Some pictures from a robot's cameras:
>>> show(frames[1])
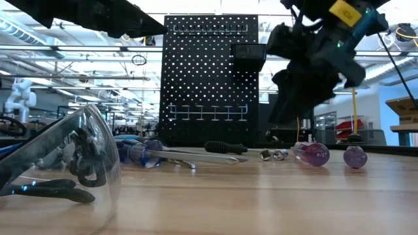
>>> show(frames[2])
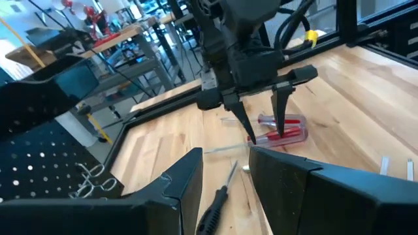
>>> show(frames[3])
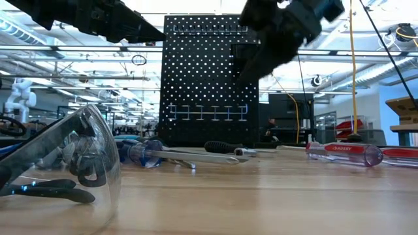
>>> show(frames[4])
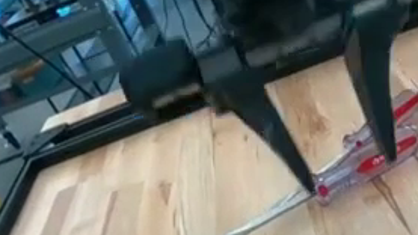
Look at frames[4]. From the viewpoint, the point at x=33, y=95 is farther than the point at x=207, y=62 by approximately 2.345m.
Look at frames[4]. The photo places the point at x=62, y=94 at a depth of 2.925m.
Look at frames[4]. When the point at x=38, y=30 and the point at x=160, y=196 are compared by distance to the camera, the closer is the point at x=160, y=196.
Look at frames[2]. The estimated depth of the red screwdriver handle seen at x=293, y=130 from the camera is 0.382m.
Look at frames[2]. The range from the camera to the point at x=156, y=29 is 2.432m.
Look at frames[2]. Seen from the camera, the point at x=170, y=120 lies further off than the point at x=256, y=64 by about 0.378m.
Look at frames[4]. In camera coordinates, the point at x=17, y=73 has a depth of 2.613m.
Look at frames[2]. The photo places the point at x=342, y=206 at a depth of 0.045m.
